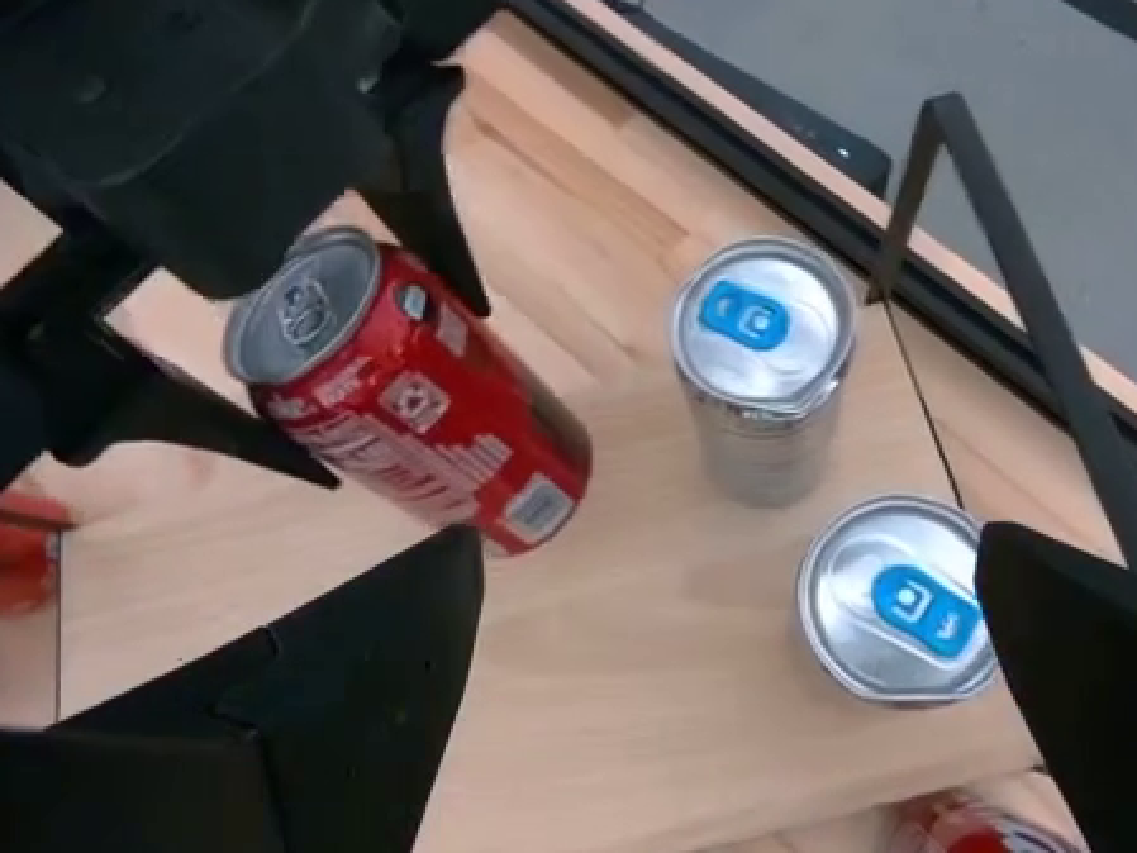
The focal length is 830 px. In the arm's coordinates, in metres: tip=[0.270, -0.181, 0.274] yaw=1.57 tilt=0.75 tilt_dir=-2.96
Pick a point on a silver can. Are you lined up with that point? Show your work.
Silver can: pixel (890, 613)
Spot straight below the gripper: (786, 674)
Offset right in the picture ≈ 0.029 m
Offset up in the picture ≈ 0.005 m
Picture right, in the arm's axes = (cos(yaw), sin(yaw)) = (cos(1.57), sin(1.57)) = (0.001, 1.000)
Picture up, in the arm's axes = (-sin(yaw), cos(yaw)) = (-1.000, 0.001)
Move = offset right × picture right + offset up × picture up = 0.029 × (0.001, 1.000) + 0.005 × (-1.000, 0.001) = (-0.005, 0.029) m
New position = tip + move = (0.270, -0.181) + (-0.005, 0.029) = (0.265, -0.152) m
Length of the move = √((-0.005)² + 0.029²) = 0.029 m
Lined up (within 0.02 m)? 0.029 ≥ 0.02, so no
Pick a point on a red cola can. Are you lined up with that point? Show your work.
Red cola can: pixel (383, 378)
Spot straight below the gripper: (786, 674)
Offset right in the picture ≈ -0.103 m
Offset up in the picture ≈ 0.070 m
Picture right, in the arm's axes = (cos(yaw), sin(yaw)) = (cos(1.57), sin(1.57)) = (0.001, 1.000)
Picture up, in the arm's axes = (-sin(yaw), cos(yaw)) = (-1.000, 0.001)
Move = offset right × picture right + offset up × picture up = -0.103 × (0.001, 1.000) + 0.070 × (-1.000, 0.001) = (-0.070, -0.103) m
New position = tip + move = (0.270, -0.181) + (-0.070, -0.103) = (0.200, -0.284) m
Length of the move = √((-0.070)² + (-0.103)²) = 0.125 m
Lined up (within 0.02 m)? 0.125 ≥ 0.02, so no
